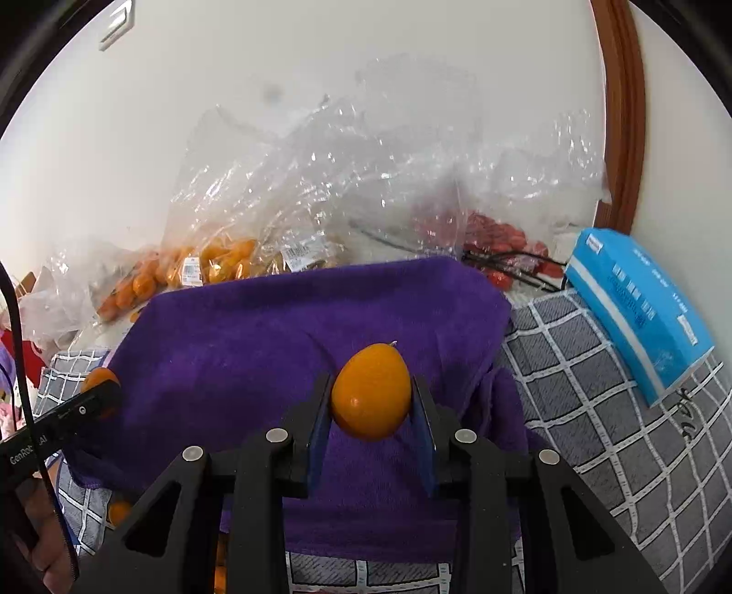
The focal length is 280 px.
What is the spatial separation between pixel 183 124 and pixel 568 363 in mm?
529

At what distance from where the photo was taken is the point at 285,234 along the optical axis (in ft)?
0.875

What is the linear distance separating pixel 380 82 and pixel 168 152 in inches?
14.48

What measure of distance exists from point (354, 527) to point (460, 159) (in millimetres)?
245

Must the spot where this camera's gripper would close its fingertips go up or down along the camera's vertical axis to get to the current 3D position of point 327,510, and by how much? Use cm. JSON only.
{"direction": "down", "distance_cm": 7.1}

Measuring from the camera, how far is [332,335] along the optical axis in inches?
8.89

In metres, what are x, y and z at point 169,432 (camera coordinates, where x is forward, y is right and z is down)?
(0.164, -0.159, 0.094)

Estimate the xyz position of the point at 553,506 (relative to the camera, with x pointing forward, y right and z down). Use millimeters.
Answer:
(45, 43, 46)

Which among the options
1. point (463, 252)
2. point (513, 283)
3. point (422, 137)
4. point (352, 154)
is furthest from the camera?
point (463, 252)

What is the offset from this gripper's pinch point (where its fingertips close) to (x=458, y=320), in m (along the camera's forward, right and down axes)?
(0.067, 0.061, -0.030)

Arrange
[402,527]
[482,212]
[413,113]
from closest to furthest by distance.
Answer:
[402,527], [413,113], [482,212]

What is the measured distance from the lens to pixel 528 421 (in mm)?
142

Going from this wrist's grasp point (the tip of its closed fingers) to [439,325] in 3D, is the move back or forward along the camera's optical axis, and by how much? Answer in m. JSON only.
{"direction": "forward", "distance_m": 0.082}

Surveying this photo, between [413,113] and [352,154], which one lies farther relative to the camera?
[352,154]

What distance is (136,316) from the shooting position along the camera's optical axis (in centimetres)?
29.3

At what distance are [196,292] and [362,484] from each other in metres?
0.240

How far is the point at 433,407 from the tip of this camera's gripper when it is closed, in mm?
43

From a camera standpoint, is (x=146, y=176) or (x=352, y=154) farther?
(x=146, y=176)

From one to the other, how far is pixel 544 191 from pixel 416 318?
0.757ft

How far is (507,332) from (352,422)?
0.160 meters

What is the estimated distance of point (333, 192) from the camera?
23.7 centimetres

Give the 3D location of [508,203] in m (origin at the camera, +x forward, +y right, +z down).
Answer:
(0.289, 0.162, -0.128)

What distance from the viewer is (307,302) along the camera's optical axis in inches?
9.91

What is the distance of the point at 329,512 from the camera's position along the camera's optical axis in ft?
0.403

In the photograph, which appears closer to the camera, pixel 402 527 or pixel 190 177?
pixel 402 527

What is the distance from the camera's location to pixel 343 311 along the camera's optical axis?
0.246m

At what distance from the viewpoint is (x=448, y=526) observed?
90mm
